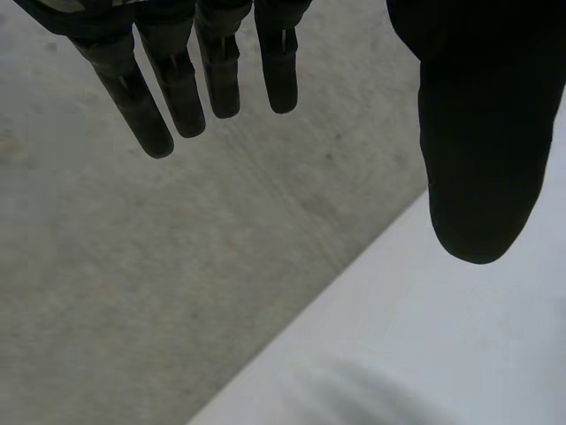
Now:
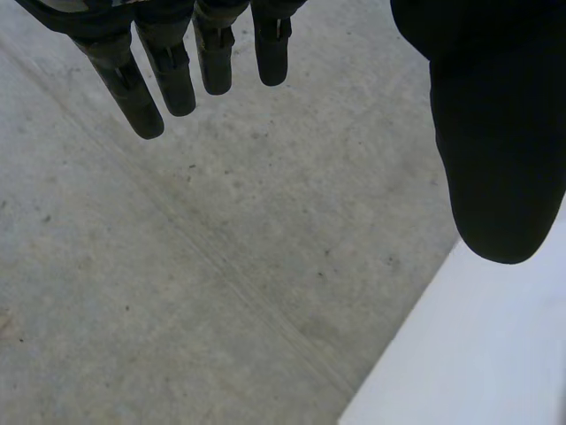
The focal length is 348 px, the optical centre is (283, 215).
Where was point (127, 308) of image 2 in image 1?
[136, 154]
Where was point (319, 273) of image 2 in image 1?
[328, 154]
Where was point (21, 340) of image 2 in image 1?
[28, 165]
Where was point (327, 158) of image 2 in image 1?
[354, 40]
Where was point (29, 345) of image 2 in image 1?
[36, 172]
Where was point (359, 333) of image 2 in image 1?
[356, 217]
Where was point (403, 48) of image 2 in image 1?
out of view
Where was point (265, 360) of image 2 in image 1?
[266, 226]
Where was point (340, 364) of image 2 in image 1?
[334, 241]
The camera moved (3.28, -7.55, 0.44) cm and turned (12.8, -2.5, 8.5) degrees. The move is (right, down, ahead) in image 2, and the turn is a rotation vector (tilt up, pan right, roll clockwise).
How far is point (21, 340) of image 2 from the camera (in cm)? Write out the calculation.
In image 1: (28, 165)
Lens distortion: small
Without the rotation = (28, 165) rotated by (-12.8, 2.5, -8.5) degrees = (51, 279)
Parallax in y = 279 − 340 = -61 px
Pixels from centre = 279 − 215 = 64 px
Depth = (focal length × move down − pixels from centre × move ahead) / parallax = (348 × (-7.55) − 64 × 0.44) / (-61) = (-2627.4 − 28.16) / (-61) = -2655.56 / (-61) = 43.5 cm
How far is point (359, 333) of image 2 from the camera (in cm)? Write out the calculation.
In image 1: (356, 217)
Lens distortion: small
Without the rotation = (356, 217) rotated by (-12.8, 2.5, -8.5) degrees = (379, 284)
Parallax in y = 284 − 333 = -49 px
Pixels from centre = 284 − 215 = 69 px
Depth = (focal length × move down − pixels from centre × move ahead) / parallax = (348 × (-7.55) − 69 × 0.44) / (-49) = (-2627.4 − 30.36) / (-49) = -2657.76 / (-49) = 54.2 cm
